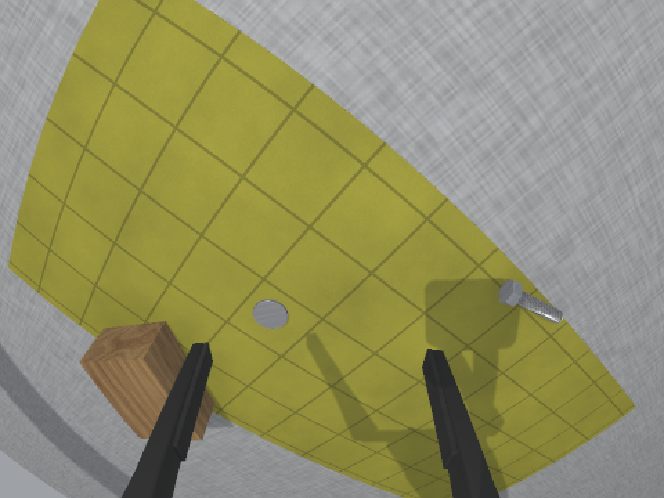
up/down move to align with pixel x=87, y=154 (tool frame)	Up: 2 in
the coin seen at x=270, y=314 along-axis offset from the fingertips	3 in
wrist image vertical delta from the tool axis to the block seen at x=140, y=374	Down: 3 in
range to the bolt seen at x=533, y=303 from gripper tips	5 in
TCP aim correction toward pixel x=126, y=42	Left: 4 in / up: 4 in
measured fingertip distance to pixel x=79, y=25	7 in
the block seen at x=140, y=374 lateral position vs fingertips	Left: 4 in
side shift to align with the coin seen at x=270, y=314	Left: 1 in
